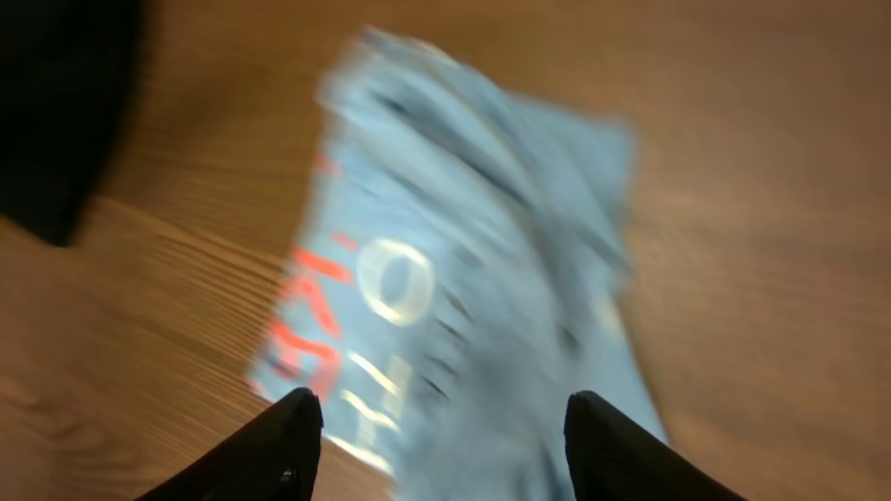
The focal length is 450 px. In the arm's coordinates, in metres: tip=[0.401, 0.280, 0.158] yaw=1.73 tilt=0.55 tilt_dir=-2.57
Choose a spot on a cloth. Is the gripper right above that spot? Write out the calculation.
Cloth: pixel (447, 327)
Going straight down, the gripper lands at: (505, 337)
Offset right in the picture: about -0.027 m
Offset up in the picture: about 0.005 m
Picture right, in the arm's axes = (cos(yaw), sin(yaw)) = (cos(1.73), sin(1.73)) = (-0.159, 0.987)
Picture up, in the arm's axes = (-sin(yaw), cos(yaw)) = (-0.987, -0.159)
Move = offset right * picture right + offset up * picture up = -0.027 * (-0.159, 0.987) + 0.005 * (-0.987, -0.159) = (-0.001, -0.027) m
Target = tip + move = (0.401, 0.280) + (-0.001, -0.027) = (0.400, 0.253) m
Length of the move = sqrt((-0.001)^2 + (-0.027)^2) = 0.027 m
Lined up (within 0.02 m)? 0.027 >= 0.02, so no
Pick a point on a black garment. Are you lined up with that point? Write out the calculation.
Black garment: pixel (70, 39)
Going straight down, the gripper lands at: (505, 337)
Offset right in the picture: about -0.333 m
Offset up in the picture: about 0.208 m
Picture right, in the arm's axes = (cos(yaw), sin(yaw)) = (cos(1.73), sin(1.73)) = (-0.159, 0.987)
Picture up, in the arm's axes = (-sin(yaw), cos(yaw)) = (-0.987, -0.159)
Move = offset right * picture right + offset up * picture up = -0.333 * (-0.159, 0.987) + 0.208 * (-0.987, -0.159) = (-0.152, -0.362) m
Target = tip + move = (0.401, 0.280) + (-0.152, -0.362) = (0.249, -0.082) m
Length of the move = sqrt((-0.152)^2 + (-0.362)^2) = 0.393 m
Lined up (within 0.02 m)? 0.393 >= 0.02, so no
